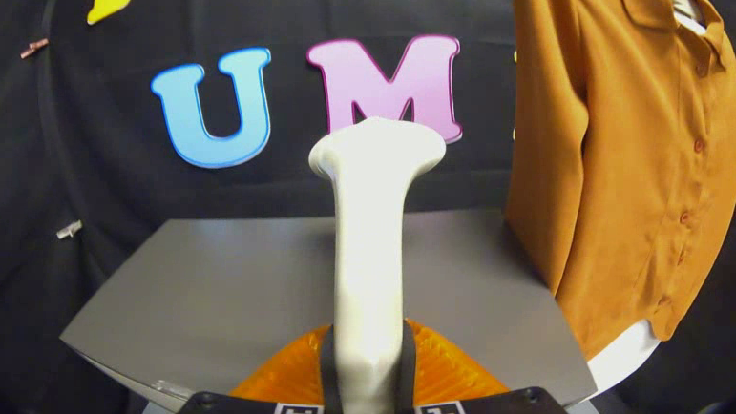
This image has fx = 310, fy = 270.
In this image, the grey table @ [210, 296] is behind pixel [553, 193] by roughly 6.5 cm.
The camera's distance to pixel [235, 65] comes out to 60.0 cm.
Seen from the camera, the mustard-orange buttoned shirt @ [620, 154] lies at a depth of 20.5 cm.
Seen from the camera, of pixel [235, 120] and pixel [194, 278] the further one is pixel [235, 120].
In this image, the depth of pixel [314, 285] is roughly 31.3 cm.
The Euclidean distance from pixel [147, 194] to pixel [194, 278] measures 57.2 cm.
